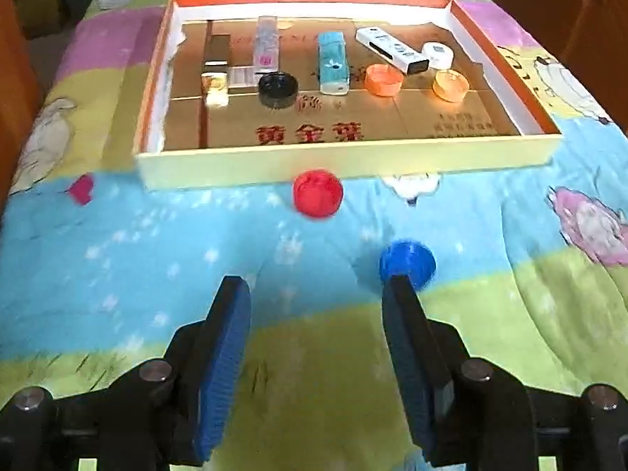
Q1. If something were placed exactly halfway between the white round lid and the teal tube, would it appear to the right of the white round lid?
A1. no

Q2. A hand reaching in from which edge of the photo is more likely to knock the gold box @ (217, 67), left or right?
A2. left

